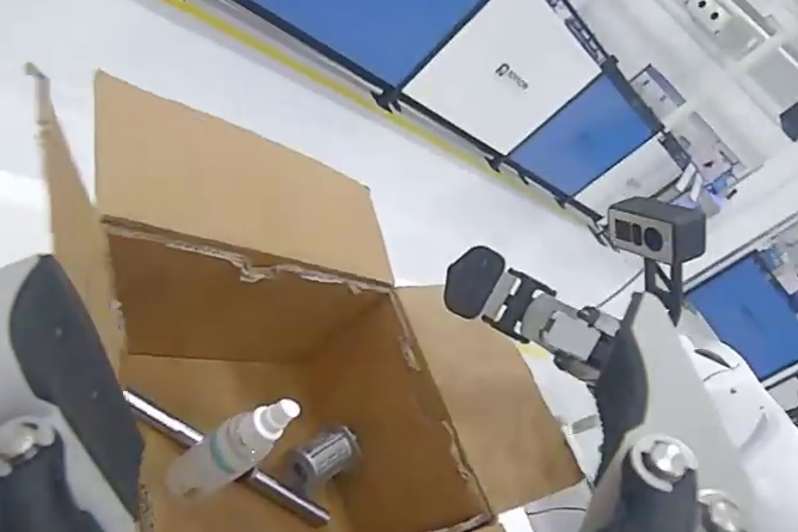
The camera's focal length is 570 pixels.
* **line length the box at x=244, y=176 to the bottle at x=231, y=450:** 22.0 centimeters
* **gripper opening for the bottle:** 4.5 centimeters
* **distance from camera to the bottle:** 41.1 centimeters
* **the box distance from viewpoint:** 47.7 centimeters
